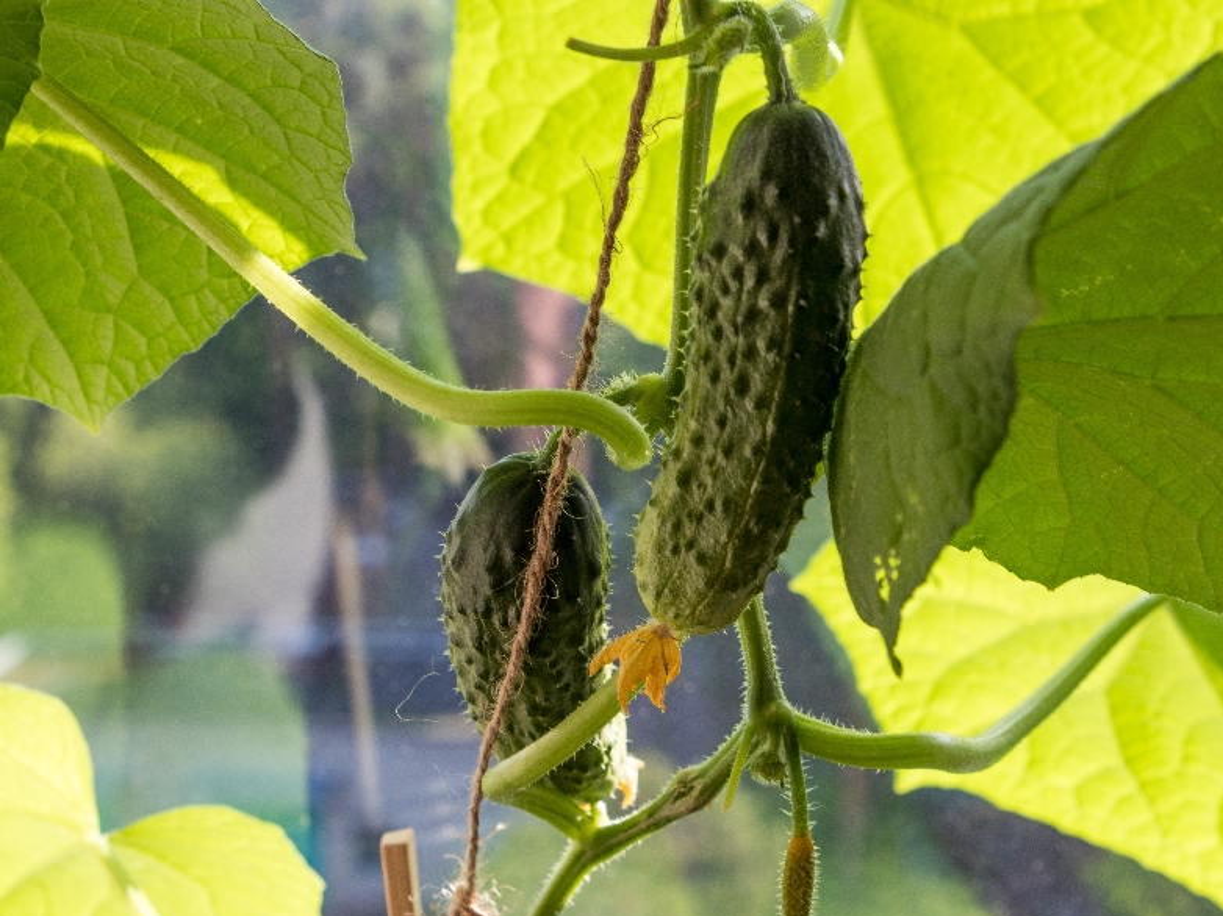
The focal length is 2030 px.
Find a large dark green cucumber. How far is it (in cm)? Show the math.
Location: (754, 368)
Edge pixels: (688, 635), (810, 110)
Span in the image = √((810 - 688)² + (635 - 110)²) = 539 px
Real span ≈ 10.1 cm
Distance from the camera = focal length · real span / span in the image = 2030 · 10.1 / 539 = 38.0 cm
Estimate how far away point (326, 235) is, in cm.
48.1
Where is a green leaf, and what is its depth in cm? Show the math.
Location: (932, 399)
Edge pixels: (857, 605), (1073, 155)
Span in the image = √((1073 - 857)² + (605 - 155)²) = 499 px
Real span ≈ 8.2 cm
Distance from the camera = focal length · real span / span in the image = 2030 · 8.2 / 499 = 33.4 cm
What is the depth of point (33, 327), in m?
0.493
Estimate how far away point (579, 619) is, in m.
0.426
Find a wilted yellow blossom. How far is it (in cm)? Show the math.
Location: (641, 661)
Edge pixels: (590, 676), (677, 646)
Span in the image = √((677 - 590)² + (676 - 646)²) = 92 px
Real span ≈ 1.8 cm
Distance from the camera = focal length · real span / span in the image = 2030 · 1.8 / 92 = 39.7 cm
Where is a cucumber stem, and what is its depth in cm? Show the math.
Location: (337, 327)
Edge pixels: (32, 88), (637, 468)
Span in the image = √((637 - 32)² + (468 - 88)²) = 714 px
Real span ≈ 13.9 cm
Distance from the camera = focal length · real span / span in the image = 2030 · 13.9 / 714 = 39.5 cm
